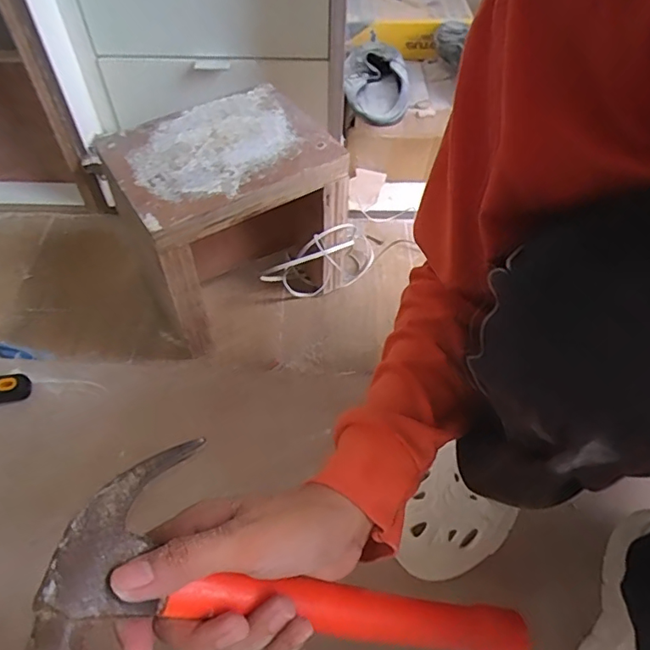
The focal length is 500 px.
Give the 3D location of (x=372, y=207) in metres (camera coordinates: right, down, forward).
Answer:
(0.083, -0.204, 0.873)

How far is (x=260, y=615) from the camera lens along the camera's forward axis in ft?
0.757

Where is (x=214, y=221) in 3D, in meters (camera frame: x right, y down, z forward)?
(-0.119, -0.111, 0.540)

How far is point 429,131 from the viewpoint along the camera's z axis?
2.661 feet

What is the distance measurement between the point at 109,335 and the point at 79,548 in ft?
1.762

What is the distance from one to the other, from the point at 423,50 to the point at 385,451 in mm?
896

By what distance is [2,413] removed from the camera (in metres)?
0.586

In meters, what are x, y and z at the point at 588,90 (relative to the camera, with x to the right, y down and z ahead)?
(0.112, -0.099, 0.213)

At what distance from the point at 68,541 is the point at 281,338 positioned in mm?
500

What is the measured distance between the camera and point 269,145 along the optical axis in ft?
1.946

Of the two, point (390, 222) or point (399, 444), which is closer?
point (399, 444)

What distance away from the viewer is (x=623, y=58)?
0.662ft

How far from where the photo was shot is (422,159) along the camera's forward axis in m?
0.872

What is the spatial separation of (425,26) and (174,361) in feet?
2.537

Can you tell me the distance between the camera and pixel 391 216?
2.829ft

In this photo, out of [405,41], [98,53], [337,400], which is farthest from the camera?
[405,41]

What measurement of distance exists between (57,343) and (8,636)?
1.208 ft

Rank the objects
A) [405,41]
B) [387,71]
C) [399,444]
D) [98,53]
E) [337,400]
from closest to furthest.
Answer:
1. [399,444]
2. [337,400]
3. [98,53]
4. [387,71]
5. [405,41]

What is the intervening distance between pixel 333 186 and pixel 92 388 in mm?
377

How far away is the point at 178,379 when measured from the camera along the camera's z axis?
61.7cm

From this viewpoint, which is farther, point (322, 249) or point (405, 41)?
point (405, 41)

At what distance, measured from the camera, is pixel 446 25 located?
2.913 feet

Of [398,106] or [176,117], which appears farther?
[398,106]
